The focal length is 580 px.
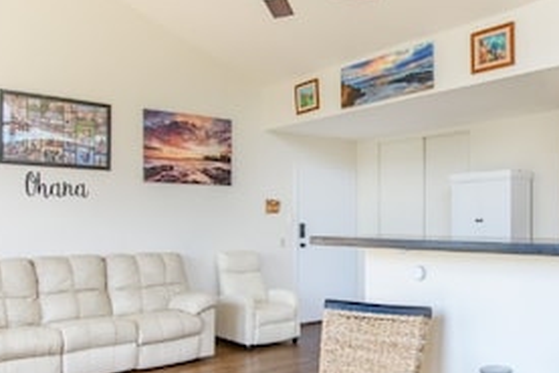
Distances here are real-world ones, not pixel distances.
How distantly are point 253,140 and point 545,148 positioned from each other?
10.3 feet

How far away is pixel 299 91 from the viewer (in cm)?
641

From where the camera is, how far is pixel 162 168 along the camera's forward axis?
20.3 ft

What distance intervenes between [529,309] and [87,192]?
4.73 meters

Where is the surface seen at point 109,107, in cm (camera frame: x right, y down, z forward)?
(-158, -72, 593)

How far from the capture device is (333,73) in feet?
19.6

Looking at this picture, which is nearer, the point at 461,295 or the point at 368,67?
the point at 461,295

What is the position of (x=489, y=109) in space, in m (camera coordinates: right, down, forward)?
(1.99, -0.71, 5.45)

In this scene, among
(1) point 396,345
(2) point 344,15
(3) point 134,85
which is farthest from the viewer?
(3) point 134,85

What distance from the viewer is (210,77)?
657 cm

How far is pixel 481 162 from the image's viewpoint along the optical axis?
6037 millimetres

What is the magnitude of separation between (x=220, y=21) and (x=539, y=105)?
9.91 ft

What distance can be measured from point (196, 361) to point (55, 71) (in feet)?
9.57

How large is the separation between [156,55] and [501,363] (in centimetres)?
514

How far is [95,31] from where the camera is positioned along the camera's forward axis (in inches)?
233

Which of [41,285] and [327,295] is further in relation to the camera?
[327,295]

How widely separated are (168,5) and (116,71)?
2.71ft

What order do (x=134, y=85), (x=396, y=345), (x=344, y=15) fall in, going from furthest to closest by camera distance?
(x=134, y=85) → (x=344, y=15) → (x=396, y=345)

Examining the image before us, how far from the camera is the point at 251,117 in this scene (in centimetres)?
682

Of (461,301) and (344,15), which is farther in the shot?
(344,15)

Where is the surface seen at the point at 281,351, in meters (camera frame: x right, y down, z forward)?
(0.03, 1.62, 5.56)

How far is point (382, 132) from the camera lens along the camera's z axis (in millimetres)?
6787

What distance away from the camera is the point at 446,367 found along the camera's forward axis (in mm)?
2029
